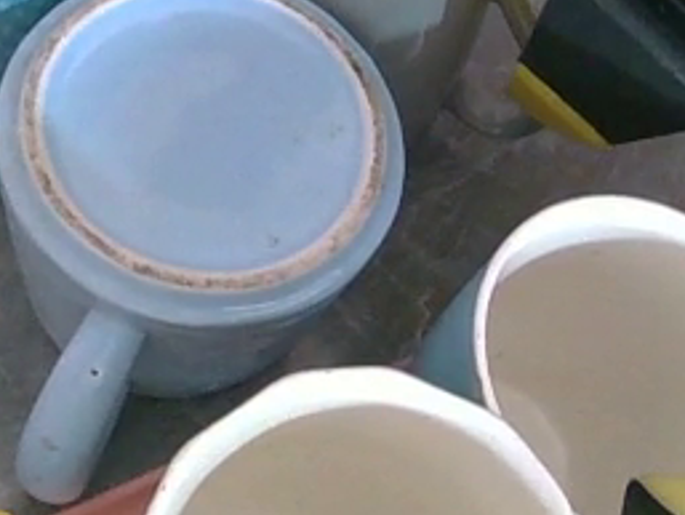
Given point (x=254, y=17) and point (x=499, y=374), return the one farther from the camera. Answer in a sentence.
Point (x=499, y=374) is the farther one.
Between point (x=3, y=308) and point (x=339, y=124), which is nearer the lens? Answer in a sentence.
Point (x=339, y=124) is nearer.
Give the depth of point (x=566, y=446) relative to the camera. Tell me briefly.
Around 12.7 inches.
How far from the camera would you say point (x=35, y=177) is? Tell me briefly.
9.4 inches from the camera.
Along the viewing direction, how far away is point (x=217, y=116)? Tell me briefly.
About 10.2 inches.
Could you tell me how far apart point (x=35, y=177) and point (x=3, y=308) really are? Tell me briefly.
Just about 3.4 inches.
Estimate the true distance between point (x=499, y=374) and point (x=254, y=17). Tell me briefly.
~5.3 inches
